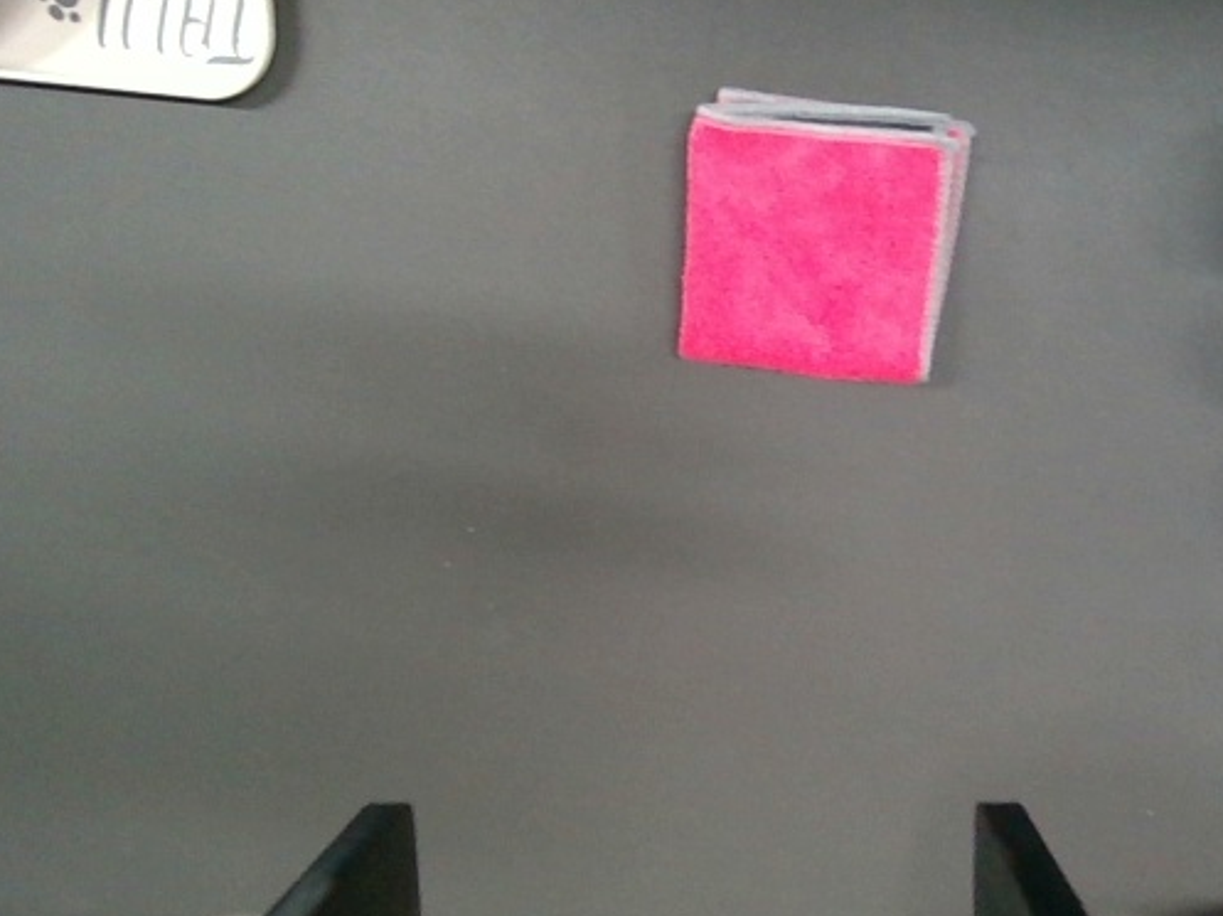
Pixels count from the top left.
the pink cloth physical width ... 11.9cm.
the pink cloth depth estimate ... 43.4cm.
